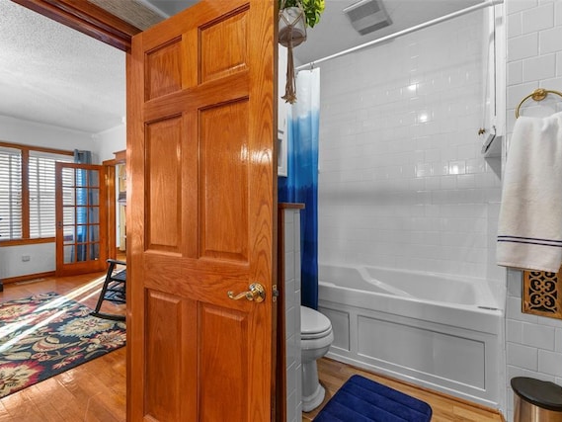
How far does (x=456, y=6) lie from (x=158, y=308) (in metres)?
2.95

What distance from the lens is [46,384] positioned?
178 cm

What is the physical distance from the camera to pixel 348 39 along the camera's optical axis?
251 centimetres

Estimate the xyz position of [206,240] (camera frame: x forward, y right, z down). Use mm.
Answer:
(1133, -309, 123)

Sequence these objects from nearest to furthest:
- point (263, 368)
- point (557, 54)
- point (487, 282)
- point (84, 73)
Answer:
point (263, 368)
point (557, 54)
point (487, 282)
point (84, 73)

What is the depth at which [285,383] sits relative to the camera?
118 cm

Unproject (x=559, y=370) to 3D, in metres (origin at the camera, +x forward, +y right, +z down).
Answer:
(1.30, 1.24, 0.71)

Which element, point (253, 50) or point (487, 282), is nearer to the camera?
point (253, 50)

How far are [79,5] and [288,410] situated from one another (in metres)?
1.98

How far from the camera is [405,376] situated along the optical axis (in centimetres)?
194

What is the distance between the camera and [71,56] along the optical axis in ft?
8.32

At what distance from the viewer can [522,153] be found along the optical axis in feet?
4.05

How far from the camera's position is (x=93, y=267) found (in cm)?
485

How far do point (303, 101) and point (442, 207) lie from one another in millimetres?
1495

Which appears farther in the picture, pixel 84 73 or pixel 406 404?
pixel 84 73

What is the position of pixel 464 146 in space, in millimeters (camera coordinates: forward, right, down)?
(2368, 1516, -532)

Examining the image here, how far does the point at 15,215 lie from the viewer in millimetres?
4179

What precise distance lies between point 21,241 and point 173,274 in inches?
185

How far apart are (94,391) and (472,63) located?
3701mm

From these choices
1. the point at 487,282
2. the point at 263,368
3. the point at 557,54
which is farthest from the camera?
the point at 487,282

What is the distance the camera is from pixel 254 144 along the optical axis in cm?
101

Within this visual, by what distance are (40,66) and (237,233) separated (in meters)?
3.15

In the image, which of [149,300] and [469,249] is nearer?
[149,300]
